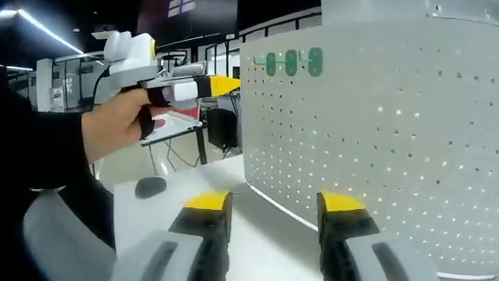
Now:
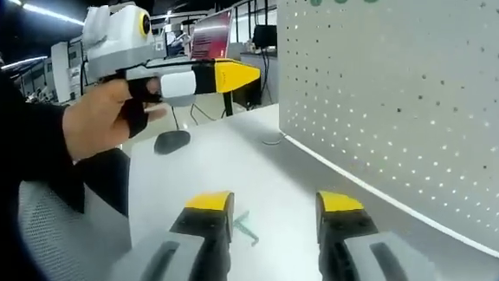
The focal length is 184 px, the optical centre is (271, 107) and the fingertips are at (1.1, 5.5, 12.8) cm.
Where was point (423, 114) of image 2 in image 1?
[380, 162]
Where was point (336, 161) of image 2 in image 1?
[298, 210]
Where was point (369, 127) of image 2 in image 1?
[330, 175]
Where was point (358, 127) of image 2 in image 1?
[320, 174]
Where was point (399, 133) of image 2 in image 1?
[358, 180]
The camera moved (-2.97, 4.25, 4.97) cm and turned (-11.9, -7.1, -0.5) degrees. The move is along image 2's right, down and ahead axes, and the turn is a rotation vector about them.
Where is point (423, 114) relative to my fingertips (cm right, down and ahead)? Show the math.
Same point in image 1: (380, 162)
Lens distortion: too large to triangulate
Depth ≈ 17.0 cm
Right of the camera ≈ 18.8 cm
Down from the camera ≈ 1.0 cm
From the fingertips = (right, down, depth) − fingertips = (18.8, 1.0, 17.0) − (1.1, 5.5, 12.8) = (17.7, -4.5, 4.2) cm
Between the fingers? no
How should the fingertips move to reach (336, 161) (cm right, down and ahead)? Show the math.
Same point in image 1: (298, 210)
Lens distortion: too large to triangulate
Depth ≈ 31.7 cm
Right of the camera ≈ 12.1 cm
Down from the camera ≈ 10.2 cm
From the fingertips = (right, down, depth) − fingertips = (12.1, 10.2, 31.7) − (1.1, 5.5, 12.8) = (11.0, 4.7, 18.9) cm
Between the fingers? no
